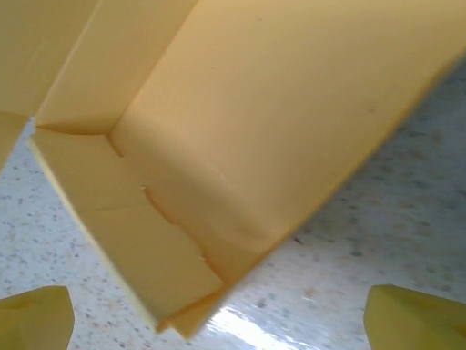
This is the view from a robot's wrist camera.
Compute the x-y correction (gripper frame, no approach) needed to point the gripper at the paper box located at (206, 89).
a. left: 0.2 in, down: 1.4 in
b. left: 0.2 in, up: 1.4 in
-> b.
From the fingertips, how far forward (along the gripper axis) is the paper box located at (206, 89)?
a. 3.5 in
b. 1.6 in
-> a.
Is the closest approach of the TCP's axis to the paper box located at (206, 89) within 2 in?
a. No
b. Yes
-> b.
